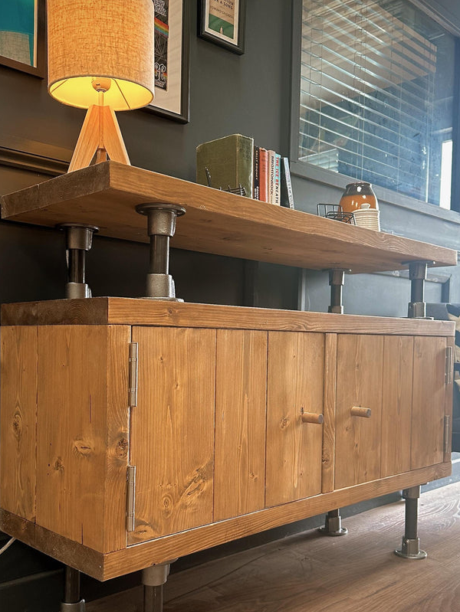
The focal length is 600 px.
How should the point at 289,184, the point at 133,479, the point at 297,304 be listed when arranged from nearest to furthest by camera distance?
the point at 133,479 → the point at 289,184 → the point at 297,304

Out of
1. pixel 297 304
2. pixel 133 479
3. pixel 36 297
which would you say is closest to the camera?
pixel 133 479

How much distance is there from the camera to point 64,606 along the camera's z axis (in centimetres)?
127

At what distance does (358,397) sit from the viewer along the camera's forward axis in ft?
4.97

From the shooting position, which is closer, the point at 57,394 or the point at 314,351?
the point at 57,394

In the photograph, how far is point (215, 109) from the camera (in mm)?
1784

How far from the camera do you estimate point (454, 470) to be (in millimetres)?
2860

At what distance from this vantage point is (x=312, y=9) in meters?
2.24

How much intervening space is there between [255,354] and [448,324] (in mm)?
897

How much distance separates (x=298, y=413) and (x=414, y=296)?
32.3 inches

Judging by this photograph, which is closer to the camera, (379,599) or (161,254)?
(161,254)

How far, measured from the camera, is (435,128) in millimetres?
3001

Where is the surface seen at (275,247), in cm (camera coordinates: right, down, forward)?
(12, -16, 163)

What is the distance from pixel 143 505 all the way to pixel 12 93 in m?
0.93

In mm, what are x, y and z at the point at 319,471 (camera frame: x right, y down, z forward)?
(211, 391, 1403)

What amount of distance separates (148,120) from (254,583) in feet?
4.10

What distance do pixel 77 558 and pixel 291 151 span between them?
57.3 inches

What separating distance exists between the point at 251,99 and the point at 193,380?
3.65ft

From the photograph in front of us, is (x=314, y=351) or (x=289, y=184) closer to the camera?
(x=314, y=351)

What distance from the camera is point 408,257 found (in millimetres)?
1847

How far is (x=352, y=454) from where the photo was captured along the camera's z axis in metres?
1.50

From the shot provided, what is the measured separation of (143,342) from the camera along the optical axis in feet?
3.38

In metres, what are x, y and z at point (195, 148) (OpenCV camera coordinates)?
(-0.10, -0.44, 1.72)
